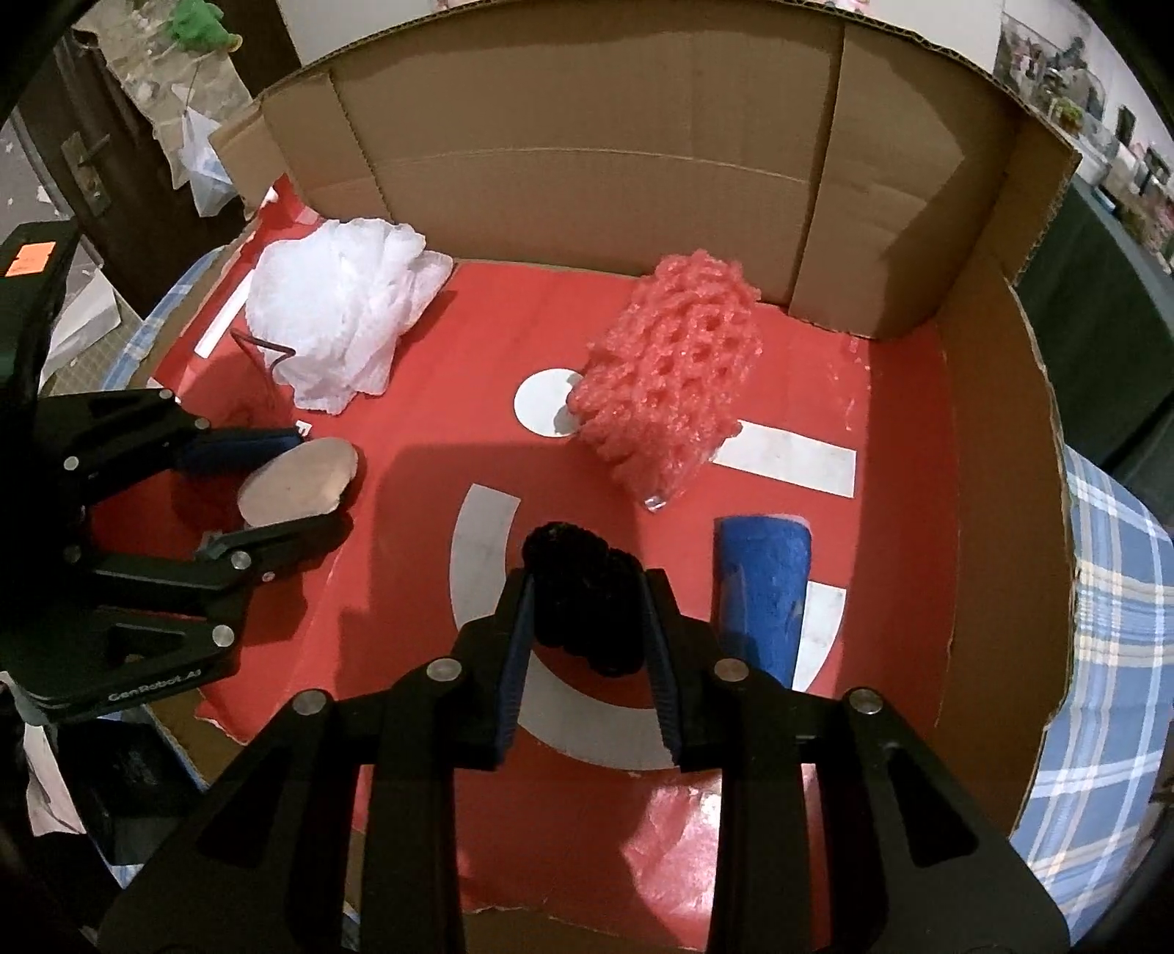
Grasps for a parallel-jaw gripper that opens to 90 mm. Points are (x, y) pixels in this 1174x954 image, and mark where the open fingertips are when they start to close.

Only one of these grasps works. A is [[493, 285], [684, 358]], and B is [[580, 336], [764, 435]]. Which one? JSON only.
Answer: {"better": "B", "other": "finger_hits_object"}

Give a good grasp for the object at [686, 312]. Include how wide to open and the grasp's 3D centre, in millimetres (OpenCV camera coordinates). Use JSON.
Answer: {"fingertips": [[589, 335], [753, 437]], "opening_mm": 66, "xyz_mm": [27, -28, 142]}

